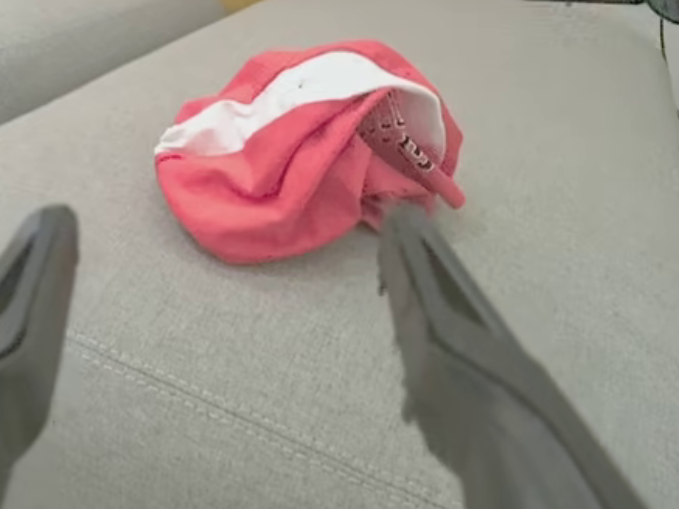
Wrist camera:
[request] I'd like the distance from the camera to the seat at (269, 410). Roughly is fine. Tell me briefly.
[reply] Maybe 388mm.
[request] Compare pixel (263, 211) with pixel (611, 190): which one is closer to the camera? Tell me briefly.
[reply] I'd say pixel (263, 211).
[request] From this vantage point, how far off is pixel (600, 123)? Roughly is fine. Tell me briefly.
[reply] Its depth is about 750mm.
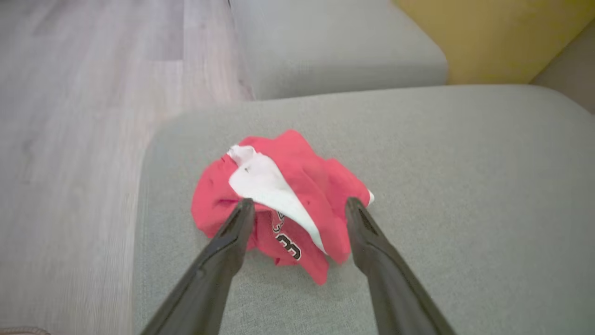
[request] I'd like the distance from the camera to the grey-green seat at (465, 186). Roughly is fine. Tell me briefly.
[reply] Maybe 372mm.
[request] Compare pixel (62, 68) with pixel (439, 229): which one is closer to the camera? Tell me briefly.
[reply] I'd say pixel (439, 229).
[request] From this vantage point, how far off is pixel (404, 231)? Roughly is fine. Tell me briefly.
[reply] Its depth is about 308mm.
